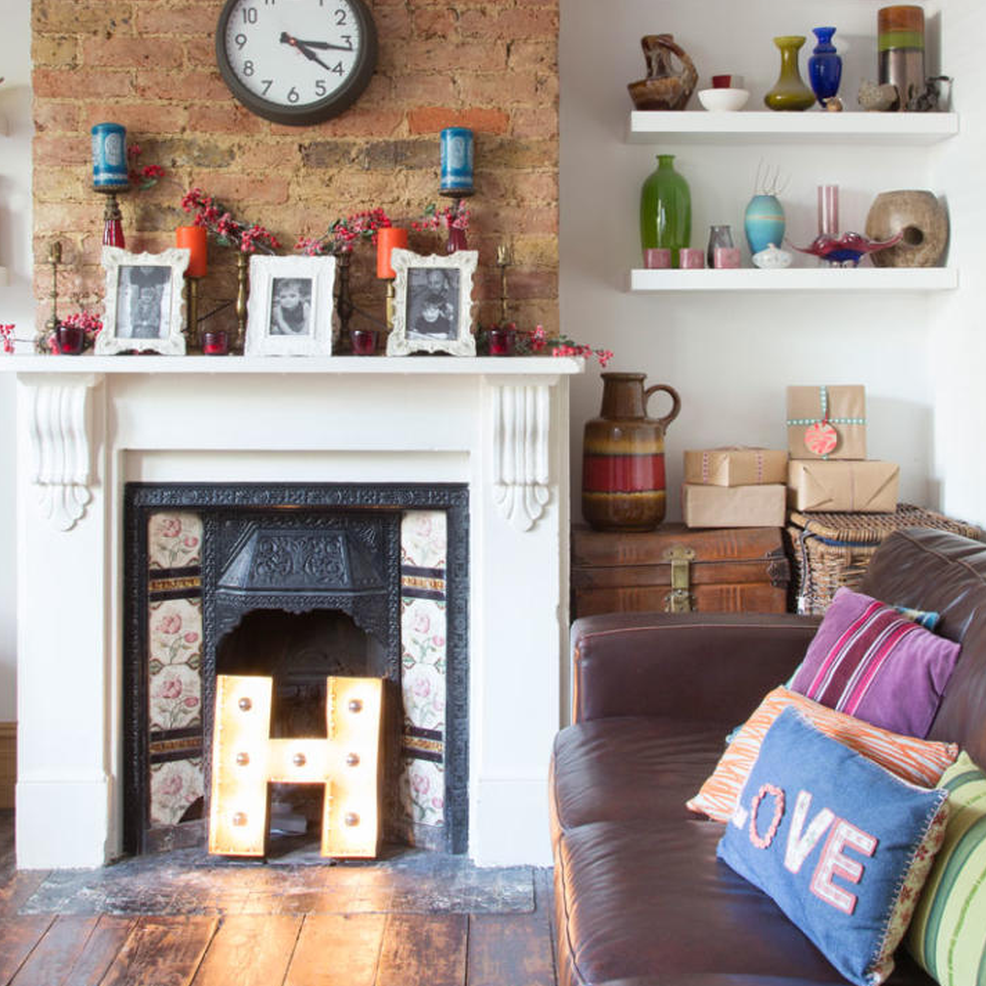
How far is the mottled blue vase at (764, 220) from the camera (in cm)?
338.3
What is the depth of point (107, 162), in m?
2.953
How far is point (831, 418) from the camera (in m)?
3.396
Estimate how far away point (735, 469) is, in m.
3.287
